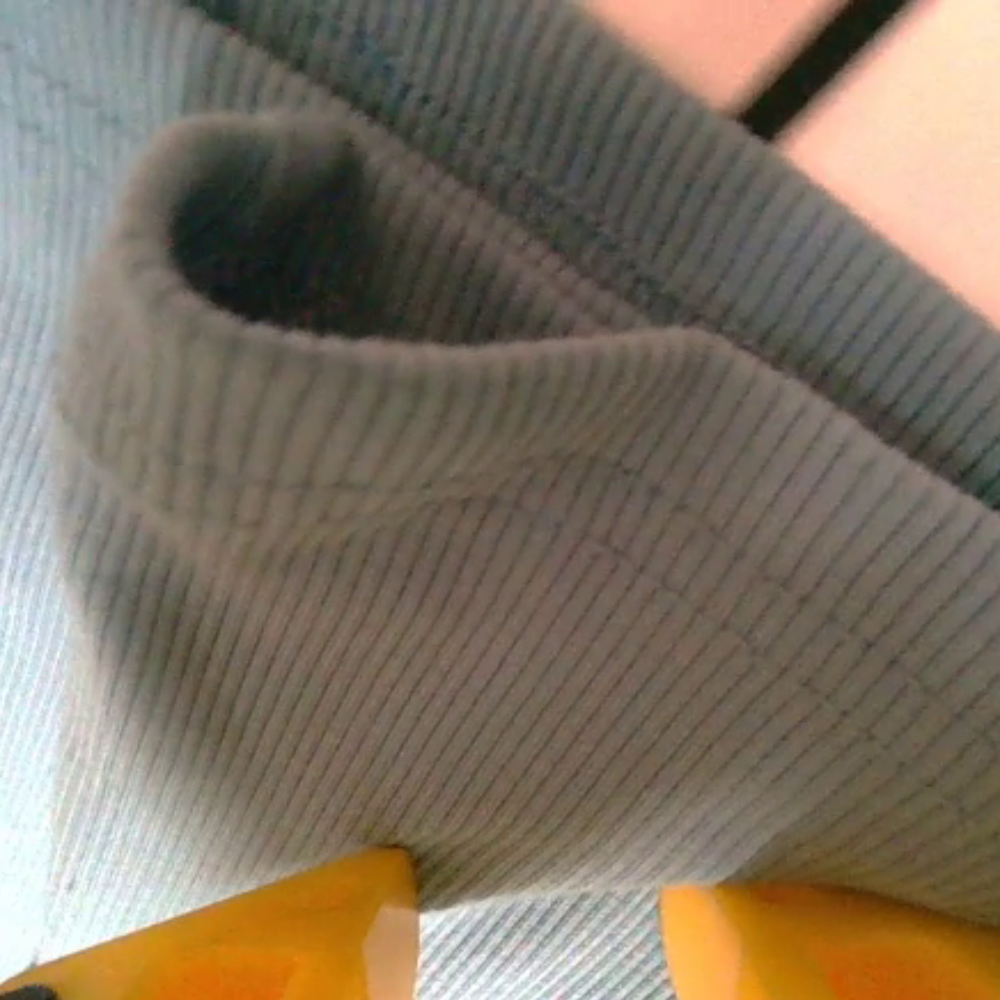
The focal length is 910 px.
**Figure out the three-component gripper-frame offset to the cloth located at 540,510. Report lengths in millimetres.**
left: 1; up: 44; back: 2

